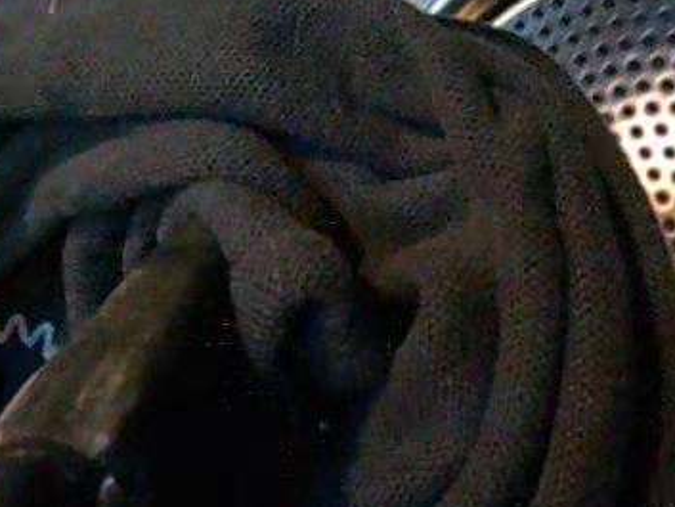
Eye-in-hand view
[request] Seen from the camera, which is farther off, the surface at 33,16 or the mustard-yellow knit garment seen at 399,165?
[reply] Not in this picture
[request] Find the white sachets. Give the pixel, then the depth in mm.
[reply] White sachets not visible
